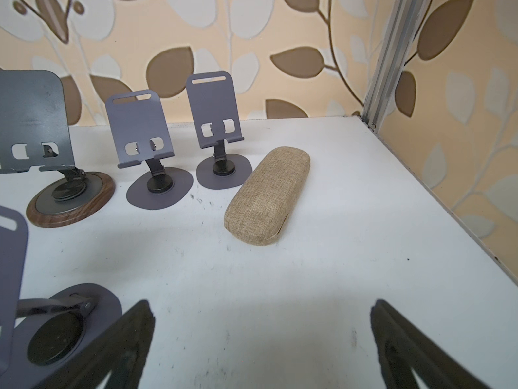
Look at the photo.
Input: Determine if the grey phone stand seen at (224,171) is positioned left of the end effector. Return a boolean.
Output: True
Input: the depth at the grey phone stand seen at (224,171)? Roughly is fine.
Output: In this image, the depth of the grey phone stand seen at (224,171) is roughly 324 millimeters.
Input: Find the left/right offset of the tan fabric case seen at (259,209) relative to the tips of the gripper. Roughly is fine.
Output: Lining my fingers up with the tan fabric case takes a sideways move of 1 millimeter to the left.
